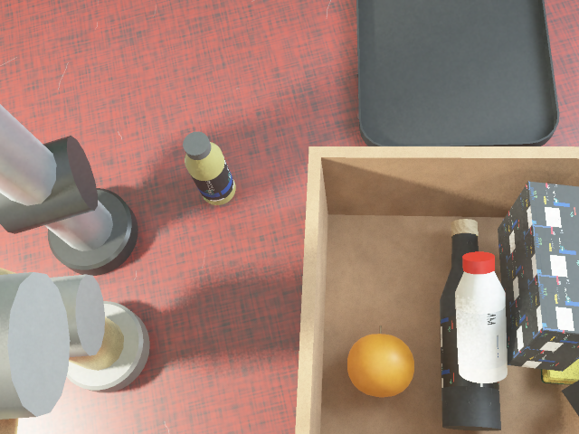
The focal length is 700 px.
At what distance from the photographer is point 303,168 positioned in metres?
0.903

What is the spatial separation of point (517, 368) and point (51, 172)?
548 mm

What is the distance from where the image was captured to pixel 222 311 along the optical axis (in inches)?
33.32

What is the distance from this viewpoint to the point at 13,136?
60.9cm

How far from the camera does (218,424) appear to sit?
800mm

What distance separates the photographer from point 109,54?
39.24 inches

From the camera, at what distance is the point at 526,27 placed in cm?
94.1

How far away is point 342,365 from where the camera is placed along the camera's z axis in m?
0.807

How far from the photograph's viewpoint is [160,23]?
100.7 cm

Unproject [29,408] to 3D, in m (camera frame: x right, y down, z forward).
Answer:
(-0.137, 0.101, 0.363)

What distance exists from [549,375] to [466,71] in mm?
404

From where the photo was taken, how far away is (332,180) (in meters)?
0.772

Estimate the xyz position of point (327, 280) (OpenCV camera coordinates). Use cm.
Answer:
(4.6, 7.7, 84.4)

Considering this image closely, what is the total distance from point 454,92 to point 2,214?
1.889ft

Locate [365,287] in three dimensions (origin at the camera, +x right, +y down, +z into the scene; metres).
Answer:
(0.091, 0.085, 0.836)

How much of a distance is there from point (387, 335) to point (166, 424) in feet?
0.913
